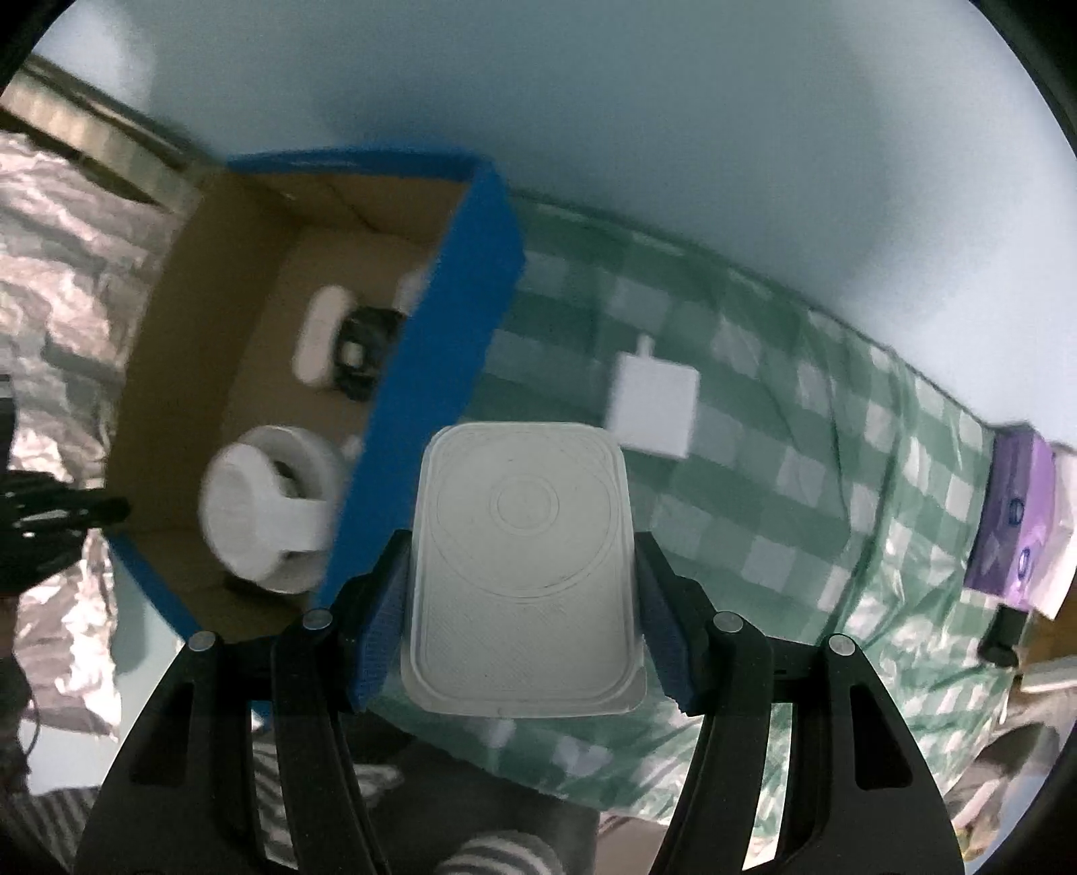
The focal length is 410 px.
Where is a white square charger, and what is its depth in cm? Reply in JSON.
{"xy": [651, 405], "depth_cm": 21.8}
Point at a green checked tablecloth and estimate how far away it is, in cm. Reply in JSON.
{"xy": [806, 486], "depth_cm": 22.0}
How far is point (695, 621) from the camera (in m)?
0.07
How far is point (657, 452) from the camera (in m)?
0.22
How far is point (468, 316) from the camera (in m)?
0.21
